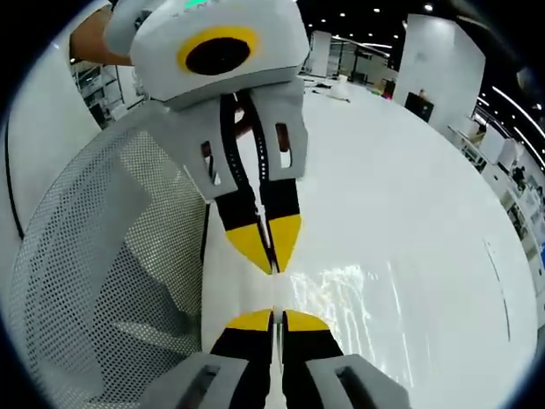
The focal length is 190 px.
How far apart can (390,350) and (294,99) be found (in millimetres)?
241

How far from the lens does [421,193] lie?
295mm

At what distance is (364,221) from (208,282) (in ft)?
0.707

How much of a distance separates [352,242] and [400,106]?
1.351 metres

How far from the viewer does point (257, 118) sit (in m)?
0.100

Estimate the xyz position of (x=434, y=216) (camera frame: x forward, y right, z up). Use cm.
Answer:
(25.2, 30.7, -1.5)

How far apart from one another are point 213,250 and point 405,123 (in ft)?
3.076

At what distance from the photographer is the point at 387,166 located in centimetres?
34.5

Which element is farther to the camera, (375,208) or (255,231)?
(375,208)

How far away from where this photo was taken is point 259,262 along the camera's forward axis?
124 millimetres

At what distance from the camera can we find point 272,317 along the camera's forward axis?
9.0cm

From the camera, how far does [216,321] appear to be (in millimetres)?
148

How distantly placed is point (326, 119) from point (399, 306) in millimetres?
506

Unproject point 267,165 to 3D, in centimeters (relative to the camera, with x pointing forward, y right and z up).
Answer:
(10.8, -0.3, 2.3)

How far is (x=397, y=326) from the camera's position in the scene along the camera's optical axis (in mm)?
137

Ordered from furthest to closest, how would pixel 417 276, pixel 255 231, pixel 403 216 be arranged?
pixel 403 216 → pixel 417 276 → pixel 255 231

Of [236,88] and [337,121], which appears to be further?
[337,121]

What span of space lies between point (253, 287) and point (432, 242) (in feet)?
0.925

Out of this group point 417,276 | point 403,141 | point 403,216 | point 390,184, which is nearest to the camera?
point 417,276

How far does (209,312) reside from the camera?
0.502ft

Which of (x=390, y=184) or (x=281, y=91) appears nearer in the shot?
(x=281, y=91)

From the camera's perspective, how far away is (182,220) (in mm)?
214

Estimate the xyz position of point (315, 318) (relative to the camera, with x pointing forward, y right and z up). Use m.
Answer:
(0.086, 0.023, -0.062)
